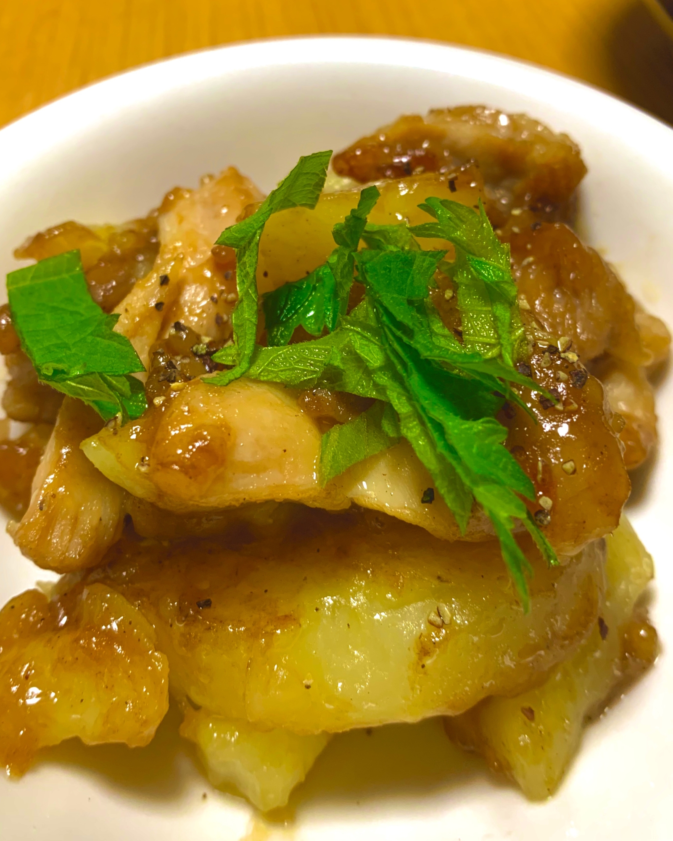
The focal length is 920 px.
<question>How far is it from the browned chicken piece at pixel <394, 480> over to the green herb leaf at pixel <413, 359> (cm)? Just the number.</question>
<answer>1.6</answer>
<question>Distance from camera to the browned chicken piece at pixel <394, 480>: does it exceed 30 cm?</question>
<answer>no</answer>
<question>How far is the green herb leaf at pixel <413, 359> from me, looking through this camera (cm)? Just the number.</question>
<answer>11.4</answer>
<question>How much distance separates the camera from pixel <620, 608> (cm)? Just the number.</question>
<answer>14.0</answer>
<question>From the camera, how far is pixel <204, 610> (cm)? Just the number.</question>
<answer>12.5</answer>
